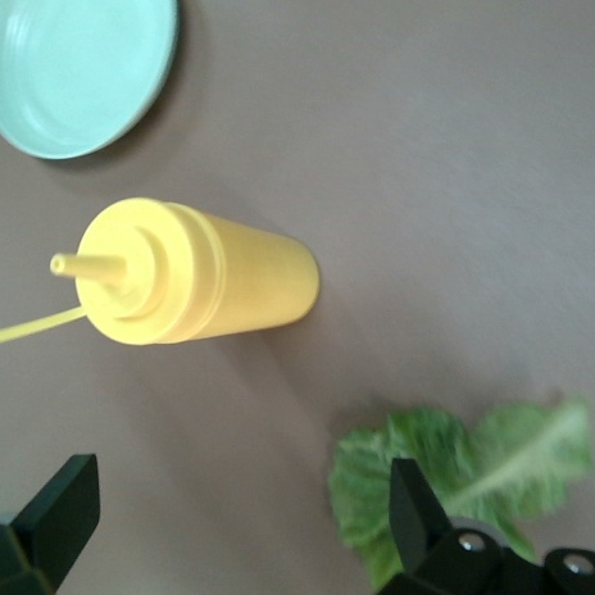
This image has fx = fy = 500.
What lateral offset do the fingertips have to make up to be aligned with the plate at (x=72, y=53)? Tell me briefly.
About 16.6 cm left.
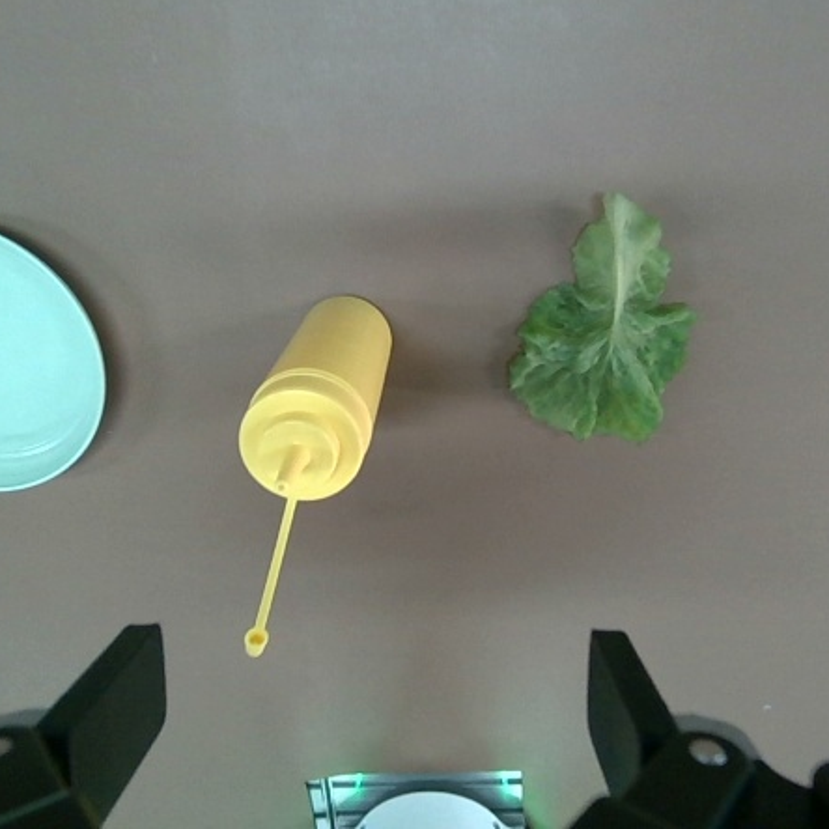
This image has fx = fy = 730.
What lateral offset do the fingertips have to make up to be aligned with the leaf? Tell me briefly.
About 12.7 cm right.
